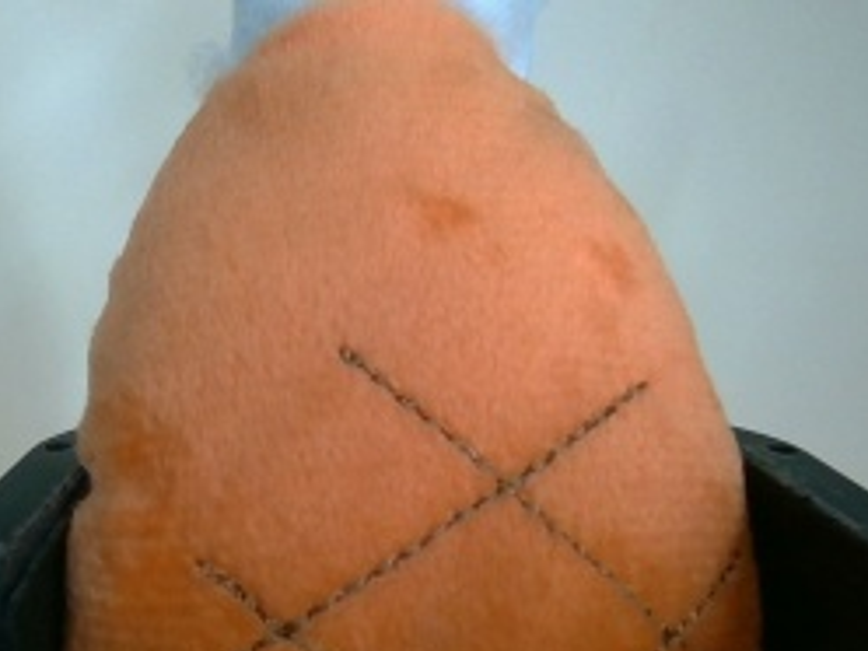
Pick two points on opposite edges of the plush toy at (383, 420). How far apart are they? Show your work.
Real span: about 6.4 cm
Edge pixels: (85, 420), (726, 420)
Span in pixels = 726 - 85 = 641 px
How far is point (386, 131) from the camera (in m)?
0.074
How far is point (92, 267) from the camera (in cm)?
24.5
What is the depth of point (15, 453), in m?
0.227
